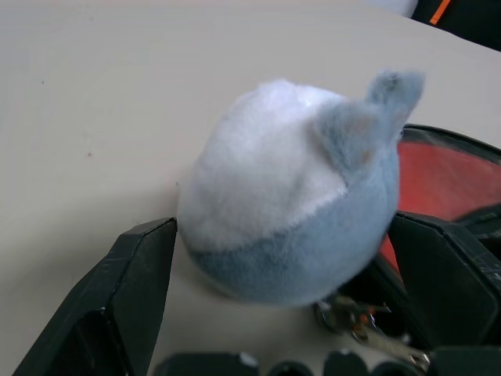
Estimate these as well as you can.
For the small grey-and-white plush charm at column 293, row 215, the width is 6.1 cm.
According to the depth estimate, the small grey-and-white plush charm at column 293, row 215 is 7.0 cm from the camera.
